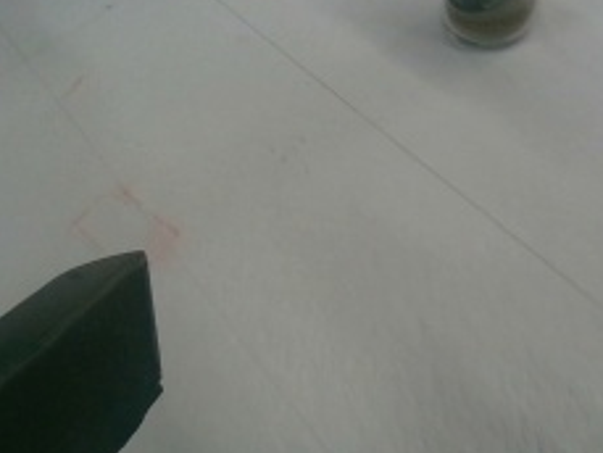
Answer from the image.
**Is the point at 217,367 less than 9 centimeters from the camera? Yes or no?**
no

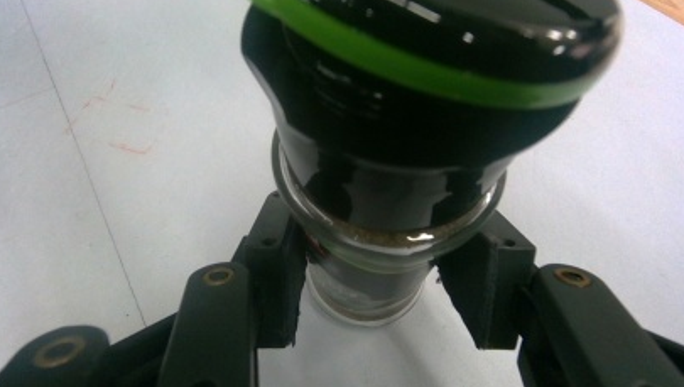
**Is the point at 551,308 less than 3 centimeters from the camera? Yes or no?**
no

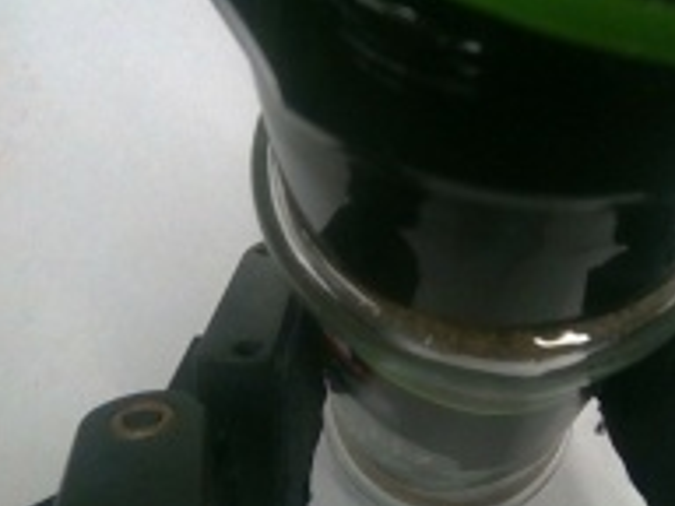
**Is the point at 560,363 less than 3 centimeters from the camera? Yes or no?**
no

